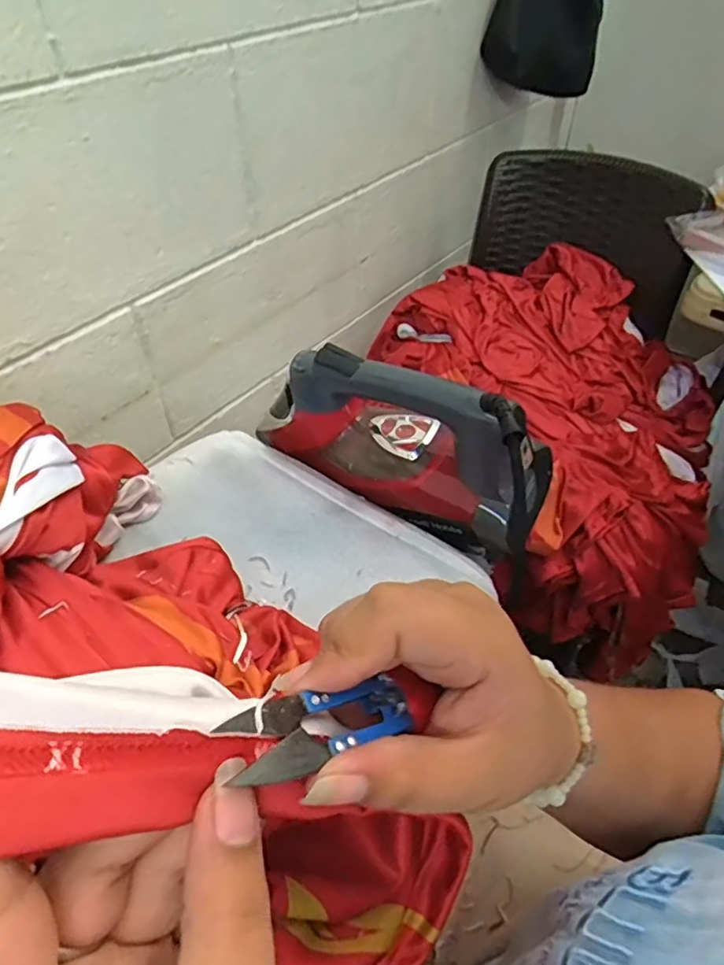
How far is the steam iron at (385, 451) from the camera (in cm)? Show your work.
Opposite edges: (283, 388), (545, 497)
Actual size parallel to the image plane ~ 25.2 cm
Apparent size = sqrt((545 - 283)**2 + (497 - 388)**2) = 284 px
Focal length ~ 600 px
Depth = focal length * actual size / apparent size = 600 * 25.2 / 284 = 53.2 cm
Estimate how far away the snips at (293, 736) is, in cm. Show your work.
Opposite edges: (228, 785), (413, 721)
Actual size parallel to the image plane ~ 6.0 cm
Apparent size = sqrt((413 - 228)**2 + (785 - 721)**2) = 196 px
Depth = focal length * actual size / apparent size = 600 * 6.0 / 196 = 18.4 cm
